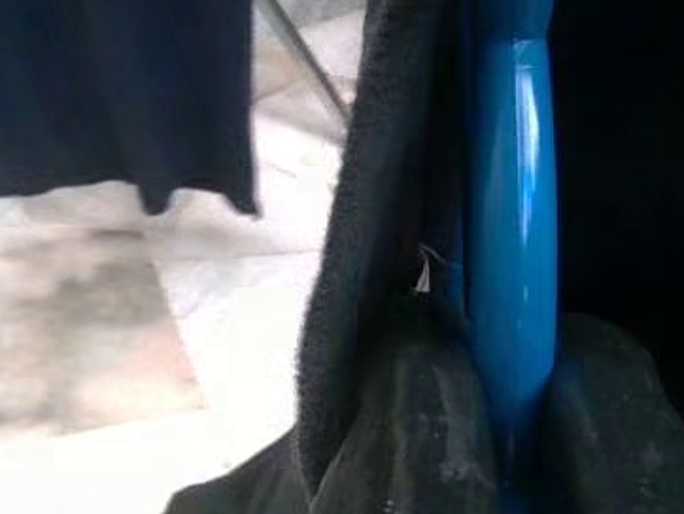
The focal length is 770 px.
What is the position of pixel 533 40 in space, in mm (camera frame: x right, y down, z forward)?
(18, -20, 71)

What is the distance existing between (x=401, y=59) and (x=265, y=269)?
0.955m

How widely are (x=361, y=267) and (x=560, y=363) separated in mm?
21

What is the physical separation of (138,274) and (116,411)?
0.188 meters

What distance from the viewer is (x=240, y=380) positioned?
91.6 centimetres

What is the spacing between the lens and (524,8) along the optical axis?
0.068 meters

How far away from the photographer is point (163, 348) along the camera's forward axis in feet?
3.080

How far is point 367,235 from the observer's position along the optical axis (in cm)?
7.4

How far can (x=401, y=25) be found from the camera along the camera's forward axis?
0.220ft

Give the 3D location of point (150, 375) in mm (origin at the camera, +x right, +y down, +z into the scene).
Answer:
(-218, 137, 917)

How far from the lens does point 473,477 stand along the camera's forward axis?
0.200 ft

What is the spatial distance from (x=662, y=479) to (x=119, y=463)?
861mm

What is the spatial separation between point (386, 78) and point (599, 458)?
3.7 centimetres

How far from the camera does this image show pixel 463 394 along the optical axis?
0.069 metres

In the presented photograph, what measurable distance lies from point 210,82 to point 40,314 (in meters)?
0.421

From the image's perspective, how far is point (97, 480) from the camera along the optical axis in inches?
33.13

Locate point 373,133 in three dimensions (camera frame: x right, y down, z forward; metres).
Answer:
(0.003, -0.011, 0.071)

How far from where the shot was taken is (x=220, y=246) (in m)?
1.038
